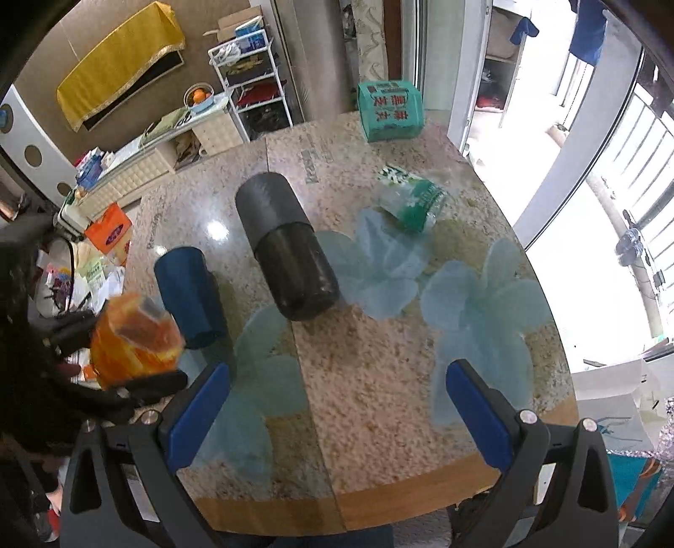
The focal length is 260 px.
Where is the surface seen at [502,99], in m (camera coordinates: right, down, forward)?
(1.130, -1.302, 1.159)

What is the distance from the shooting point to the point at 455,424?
0.760 feet

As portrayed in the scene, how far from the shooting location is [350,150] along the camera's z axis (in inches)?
15.50

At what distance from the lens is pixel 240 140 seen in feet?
4.661

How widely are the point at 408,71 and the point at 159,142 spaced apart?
1629 millimetres

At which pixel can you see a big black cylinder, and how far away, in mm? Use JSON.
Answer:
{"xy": [286, 244], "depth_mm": 256}

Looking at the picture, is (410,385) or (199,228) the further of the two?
(199,228)

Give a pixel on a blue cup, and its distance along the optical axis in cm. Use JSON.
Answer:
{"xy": [189, 290], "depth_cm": 26.4}

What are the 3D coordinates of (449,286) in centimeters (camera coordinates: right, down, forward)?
(13.1, -0.1, 29.0)

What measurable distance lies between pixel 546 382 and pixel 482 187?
11.71 inches

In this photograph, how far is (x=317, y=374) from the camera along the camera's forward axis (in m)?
0.272

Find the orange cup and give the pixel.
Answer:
[135, 337]

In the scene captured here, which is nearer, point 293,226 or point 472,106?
point 293,226

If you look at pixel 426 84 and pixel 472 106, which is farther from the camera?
pixel 426 84

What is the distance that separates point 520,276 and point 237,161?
0.512 meters

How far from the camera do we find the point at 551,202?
1.576 ft

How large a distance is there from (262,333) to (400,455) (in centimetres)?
21.1

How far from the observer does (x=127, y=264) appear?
37.9cm

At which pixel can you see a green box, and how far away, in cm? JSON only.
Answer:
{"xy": [389, 110], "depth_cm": 32.0}

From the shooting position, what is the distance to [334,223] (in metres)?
0.341

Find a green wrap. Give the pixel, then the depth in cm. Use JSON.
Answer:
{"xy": [410, 202], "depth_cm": 27.3}

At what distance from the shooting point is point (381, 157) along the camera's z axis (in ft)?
1.246
